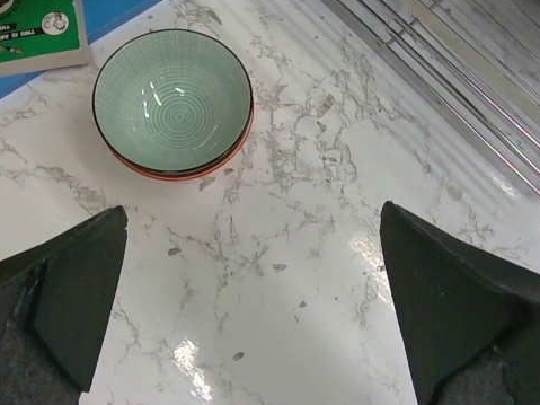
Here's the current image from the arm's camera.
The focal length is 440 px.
**Question:** Starting from the middle of the photo, should the arm slide left or right to touch the rack @ column 514, row 43?
**Answer:** Right

**Question:** To get rid of the part of the rack @ column 514, row 43 with a single half-width crop, which side should I cut away, right or left?
**Answer:** Right

